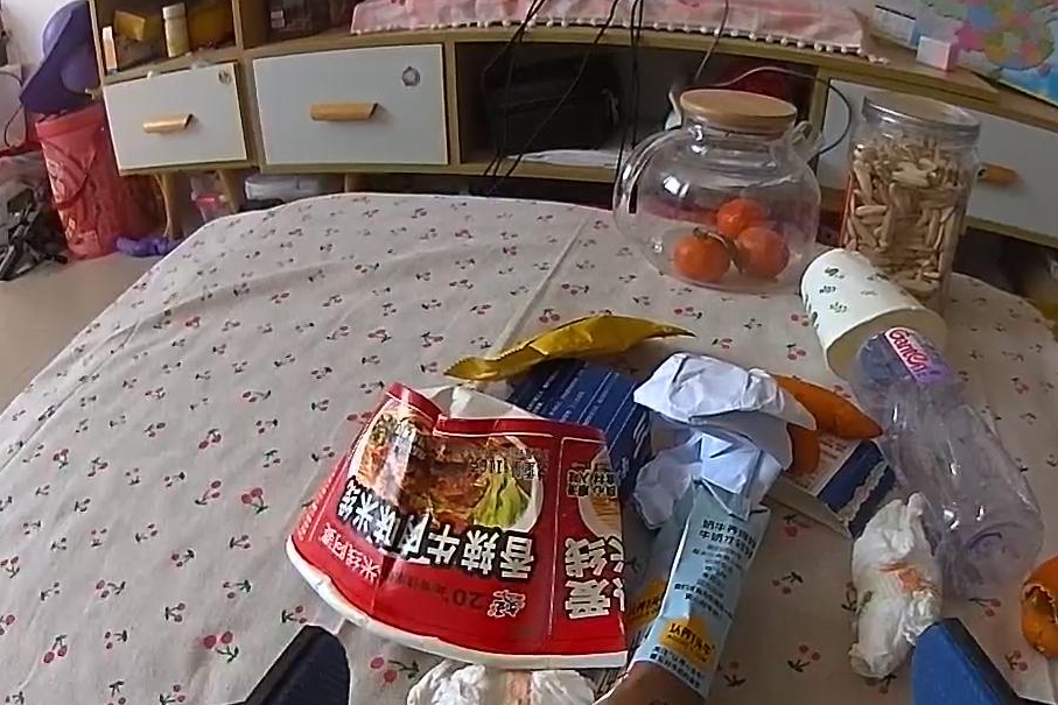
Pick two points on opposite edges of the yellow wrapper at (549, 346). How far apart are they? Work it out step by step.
Actual span ≈ 12.1 cm
Opposite edges: (448, 369), (662, 322)
Apparent span = √((662 - 448)² + (369 - 322)²) = 219 px
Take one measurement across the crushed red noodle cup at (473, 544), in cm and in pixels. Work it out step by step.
Actual span ≈ 9.0 cm
Opposite edges: (438, 656), (516, 409)
Apparent span = √((516 - 438)² + (656 - 409)²) = 259 px
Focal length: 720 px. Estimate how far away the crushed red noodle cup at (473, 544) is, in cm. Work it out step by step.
Depth = focal length × actual span / apparent span = 720 × 9.0 / 259 = 25.0 cm
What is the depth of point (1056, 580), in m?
0.275
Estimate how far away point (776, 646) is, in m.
0.278
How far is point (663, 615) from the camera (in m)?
0.223
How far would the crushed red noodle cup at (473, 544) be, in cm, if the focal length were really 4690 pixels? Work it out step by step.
Depth = focal length × actual span / apparent span = 4690 × 9.0 / 259 = 163.0 cm
